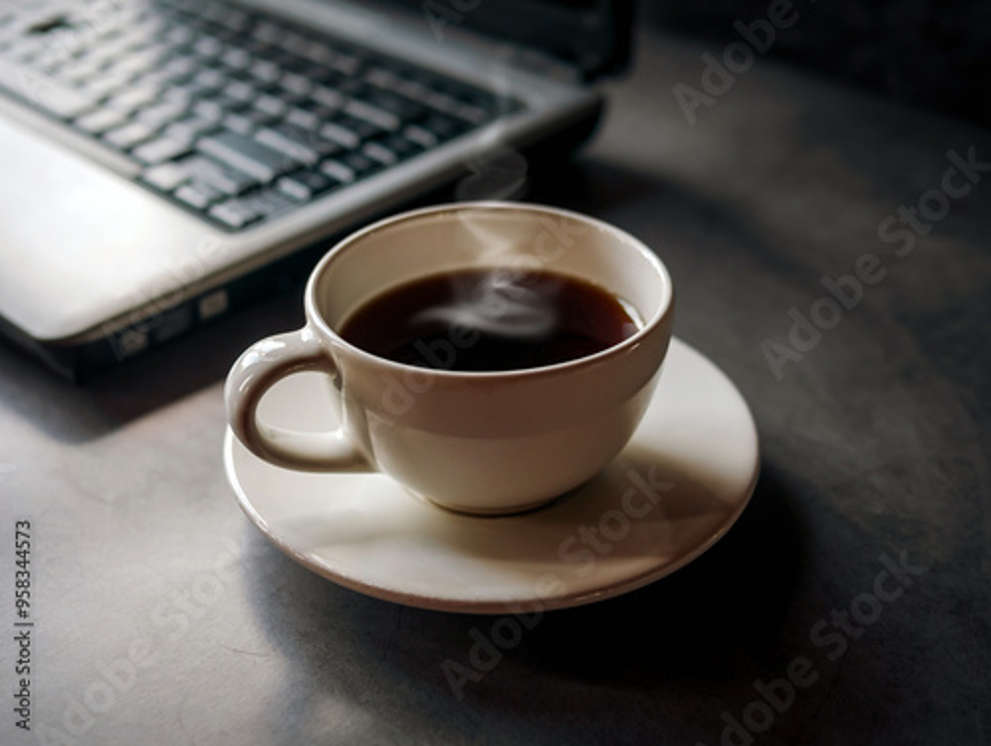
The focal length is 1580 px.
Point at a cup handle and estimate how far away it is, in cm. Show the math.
Position in the image: (280, 439)
Endpoints: (252, 346), (322, 471)
Size in the image = √((322 − 252)² + (471 − 346)²) = 143 px
Physical size ≈ 3.8 cm
Distance from the camera = focal length × physical size ÷ size in the image = 1580 × 3.8 ÷ 143 = 42.0 cm
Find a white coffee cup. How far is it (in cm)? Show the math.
Position in the image: (464, 409)
Endpoints: (230, 405), (670, 326)
Size in the image = √((670 − 230)² + (405 − 326)²) = 447 px
Physical size ≈ 11.9 cm
Distance from the camera = focal length × physical size ÷ size in the image = 1580 × 11.9 ÷ 447 = 42.1 cm
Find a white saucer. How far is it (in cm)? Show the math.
Position in the image: (530, 546)
Endpoints: (268, 534), (756, 479)
Size in the image = √((756 − 268)² + (534 − 479)²) = 491 px
Physical size ≈ 13.3 cm
Distance from the camera = focal length × physical size ÷ size in the image = 1580 × 13.3 ÷ 491 = 42.8 cm
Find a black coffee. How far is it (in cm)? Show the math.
Position in the image: (488, 322)
Endpoints: (341, 330), (631, 318)
Size in the image = √((631 − 341)² + (330 − 318)²) = 290 px
Physical size ≈ 8.6 cm
Distance from the camera = focal length × physical size ÷ size in the image = 1580 × 8.6 ÷ 290 = 46.9 cm
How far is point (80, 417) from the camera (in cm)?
50.0
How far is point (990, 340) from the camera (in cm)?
54.3
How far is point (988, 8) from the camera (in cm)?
69.8
